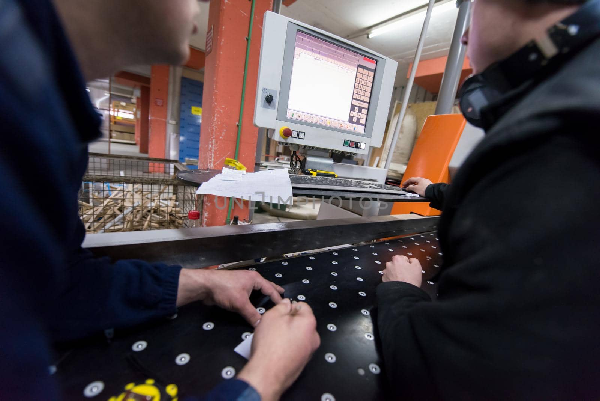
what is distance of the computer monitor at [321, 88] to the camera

~42.9 inches.

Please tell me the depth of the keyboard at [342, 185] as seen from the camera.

~35.2 inches.

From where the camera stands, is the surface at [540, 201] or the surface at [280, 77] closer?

The surface at [540, 201].

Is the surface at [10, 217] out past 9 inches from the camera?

Yes.

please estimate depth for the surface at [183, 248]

~27.8 inches.

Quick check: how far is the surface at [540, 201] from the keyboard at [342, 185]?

~21.9 inches.

